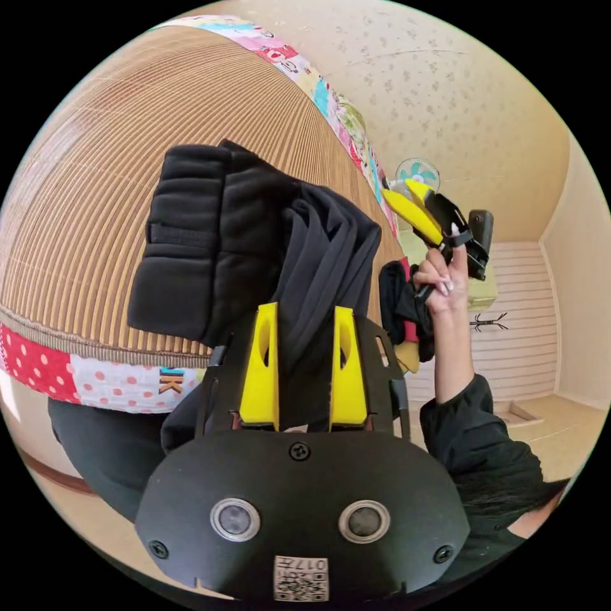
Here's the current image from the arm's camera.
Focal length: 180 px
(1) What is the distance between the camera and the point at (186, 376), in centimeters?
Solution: Somewhere near 14.3 centimeters.
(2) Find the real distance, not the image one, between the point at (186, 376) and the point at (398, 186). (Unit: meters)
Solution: Somewhere around 1.649 meters.
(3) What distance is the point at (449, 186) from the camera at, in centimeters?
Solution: Around 109.1 centimeters.
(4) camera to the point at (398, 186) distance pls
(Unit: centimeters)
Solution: Roughly 110.7 centimeters from the viewpoint.
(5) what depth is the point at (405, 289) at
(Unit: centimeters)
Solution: I'd estimate 64.2 centimeters.
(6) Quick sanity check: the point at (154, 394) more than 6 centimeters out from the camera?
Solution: yep
